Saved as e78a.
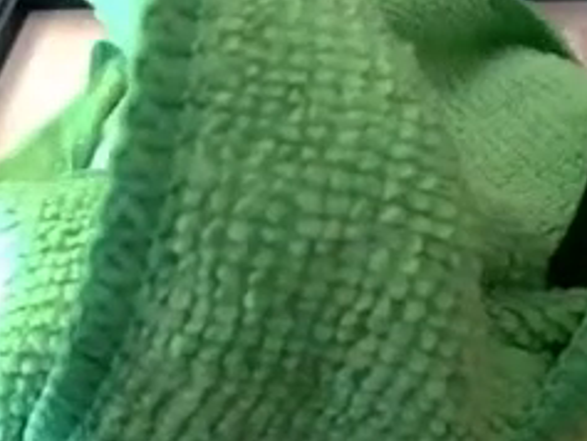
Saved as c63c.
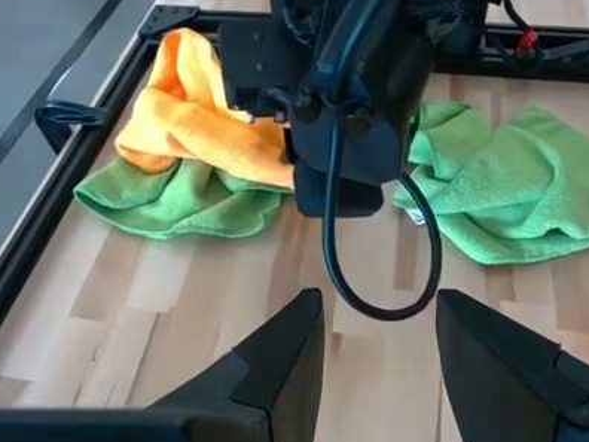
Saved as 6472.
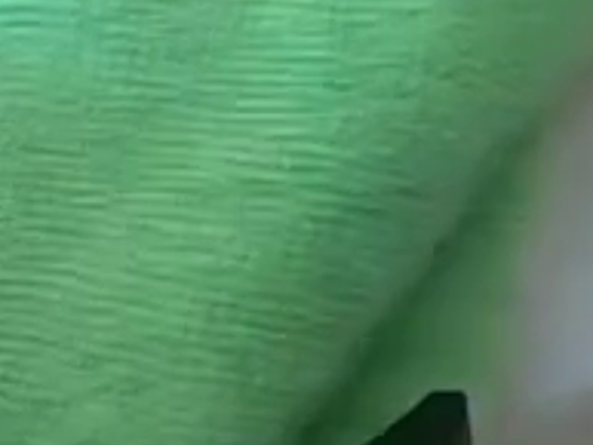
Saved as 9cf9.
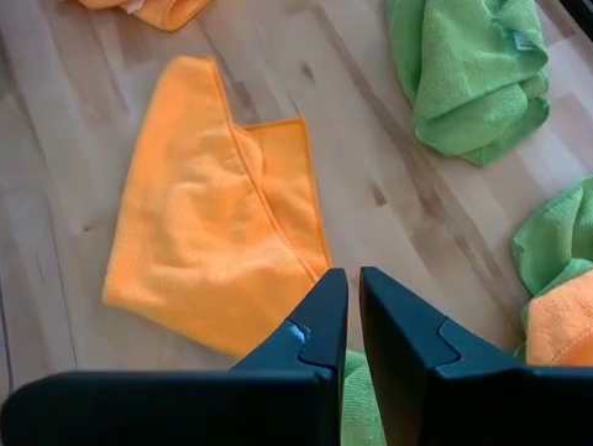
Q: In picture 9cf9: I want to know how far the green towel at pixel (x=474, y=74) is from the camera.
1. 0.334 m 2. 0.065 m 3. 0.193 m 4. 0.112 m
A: 1. 0.334 m
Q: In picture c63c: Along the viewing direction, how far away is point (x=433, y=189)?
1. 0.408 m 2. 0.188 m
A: 1. 0.408 m
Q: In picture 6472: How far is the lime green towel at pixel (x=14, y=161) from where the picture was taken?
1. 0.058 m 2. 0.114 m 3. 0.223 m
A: 2. 0.114 m
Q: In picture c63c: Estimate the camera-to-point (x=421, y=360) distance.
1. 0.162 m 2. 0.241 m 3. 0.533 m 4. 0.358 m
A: 4. 0.358 m
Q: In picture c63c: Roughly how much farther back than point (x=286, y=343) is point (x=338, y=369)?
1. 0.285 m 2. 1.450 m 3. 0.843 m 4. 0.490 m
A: 1. 0.285 m
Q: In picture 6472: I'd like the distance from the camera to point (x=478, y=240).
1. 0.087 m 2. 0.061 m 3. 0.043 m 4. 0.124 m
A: 4. 0.124 m
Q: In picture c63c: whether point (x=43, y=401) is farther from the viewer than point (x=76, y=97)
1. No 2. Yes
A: 1. No
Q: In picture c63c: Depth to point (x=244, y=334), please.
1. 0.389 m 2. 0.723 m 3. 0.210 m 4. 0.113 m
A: 1. 0.389 m
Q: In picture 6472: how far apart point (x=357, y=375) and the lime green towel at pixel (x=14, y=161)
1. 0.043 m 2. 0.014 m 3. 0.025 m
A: 1. 0.043 m
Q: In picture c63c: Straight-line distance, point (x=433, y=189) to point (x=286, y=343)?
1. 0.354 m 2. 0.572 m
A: 1. 0.354 m
